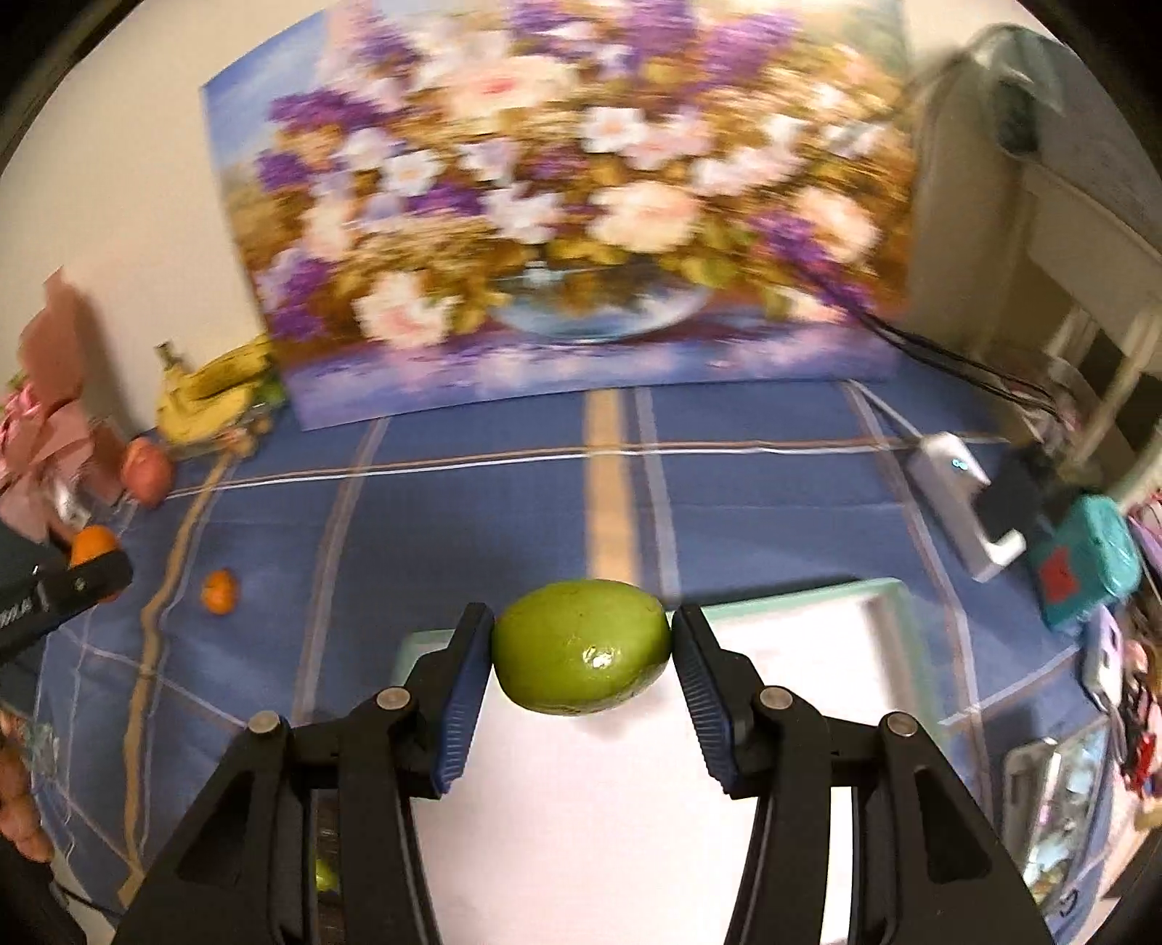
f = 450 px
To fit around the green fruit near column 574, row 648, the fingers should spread 4.5 cm.
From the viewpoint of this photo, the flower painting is 26.2 cm away.
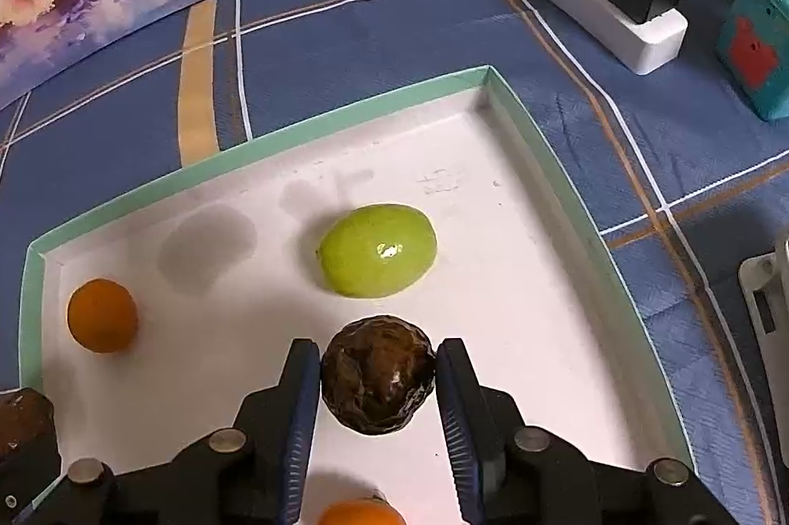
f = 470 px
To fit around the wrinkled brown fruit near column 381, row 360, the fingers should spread 2.7 cm.
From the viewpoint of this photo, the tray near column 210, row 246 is 24.0 cm away.
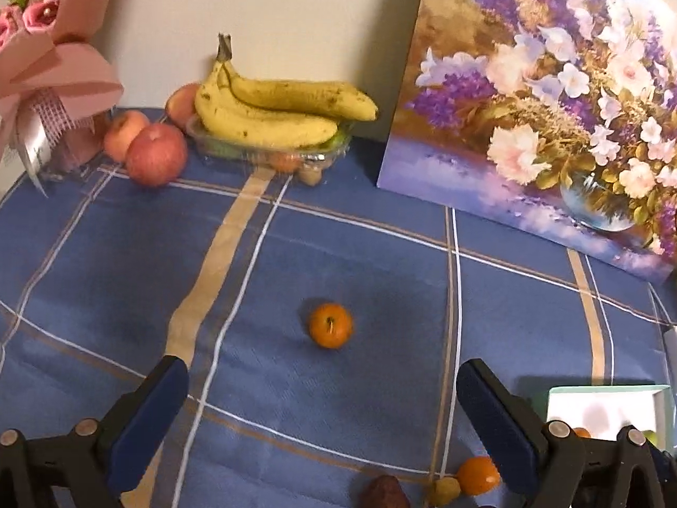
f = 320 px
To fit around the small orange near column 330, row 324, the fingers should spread 3.5 cm.
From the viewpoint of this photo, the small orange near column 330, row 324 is 24.6 cm away.
